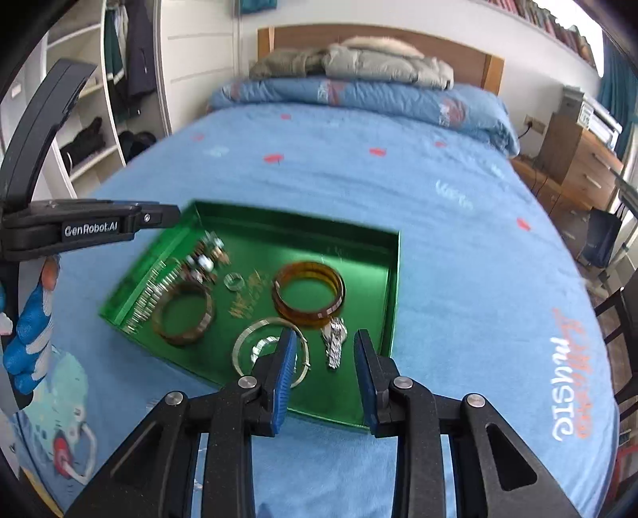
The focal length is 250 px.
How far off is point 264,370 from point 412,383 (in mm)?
55

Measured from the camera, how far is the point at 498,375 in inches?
7.62

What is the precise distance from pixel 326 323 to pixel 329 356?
0.113ft

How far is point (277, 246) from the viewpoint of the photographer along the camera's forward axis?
30.1 centimetres

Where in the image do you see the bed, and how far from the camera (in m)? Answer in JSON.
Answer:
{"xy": [399, 179], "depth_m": 0.451}

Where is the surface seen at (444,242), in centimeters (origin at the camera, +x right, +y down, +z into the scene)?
(17.5, -4.3, 33.0)

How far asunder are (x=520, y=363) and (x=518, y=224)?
341 mm

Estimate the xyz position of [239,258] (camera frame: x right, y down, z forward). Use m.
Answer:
(-0.104, -0.016, 0.285)

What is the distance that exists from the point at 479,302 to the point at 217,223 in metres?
0.369

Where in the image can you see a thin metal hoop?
(270, 351)

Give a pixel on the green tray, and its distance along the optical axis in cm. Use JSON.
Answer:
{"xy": [393, 279], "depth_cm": 24.7}

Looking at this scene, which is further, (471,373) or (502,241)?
(502,241)

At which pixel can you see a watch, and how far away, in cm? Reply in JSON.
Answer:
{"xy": [334, 343], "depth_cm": 21.7}

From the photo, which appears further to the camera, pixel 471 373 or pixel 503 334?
pixel 503 334

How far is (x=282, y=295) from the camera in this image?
252mm

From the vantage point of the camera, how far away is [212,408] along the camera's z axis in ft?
0.211

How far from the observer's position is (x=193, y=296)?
245mm

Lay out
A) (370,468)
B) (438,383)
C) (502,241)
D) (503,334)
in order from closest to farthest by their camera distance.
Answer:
(370,468)
(438,383)
(503,334)
(502,241)

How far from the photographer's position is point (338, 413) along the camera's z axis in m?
0.177

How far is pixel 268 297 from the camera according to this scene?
25.2cm

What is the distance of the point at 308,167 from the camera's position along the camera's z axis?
460 millimetres
